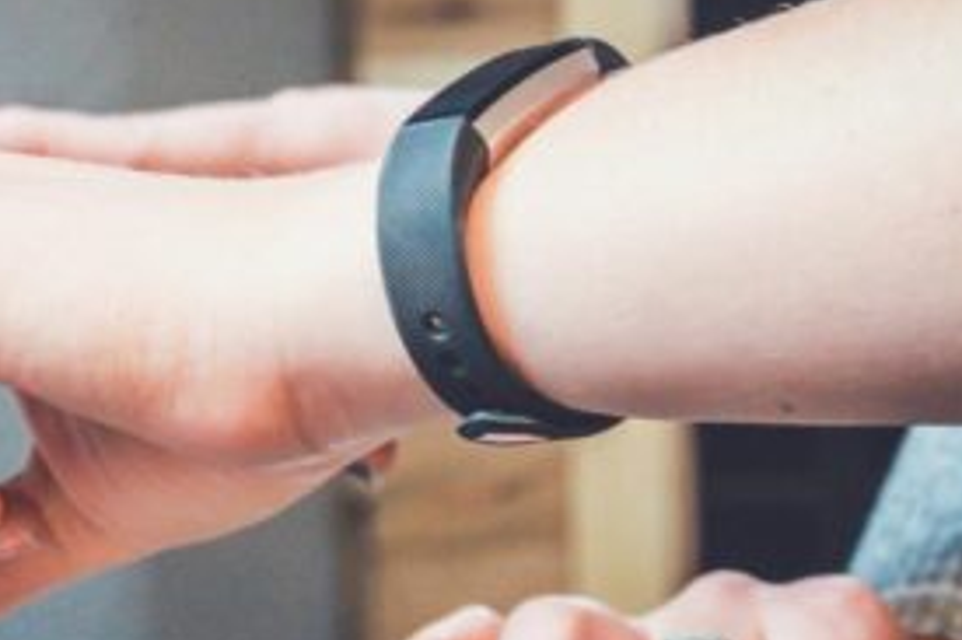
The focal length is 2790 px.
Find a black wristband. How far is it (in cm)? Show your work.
Position in the image: (439, 236)
Edge pixels: (463, 435), (484, 64)
Apparent size = sqrt((484 - 463)**2 + (435 - 64)**2) = 372 px
Actual size ~ 5.7 cm
Distance = focal length * actual size / apparent size = 2790 * 5.7 / 372 = 42.8 cm
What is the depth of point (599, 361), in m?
0.420
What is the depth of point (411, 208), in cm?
42.2
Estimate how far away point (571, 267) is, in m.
0.417
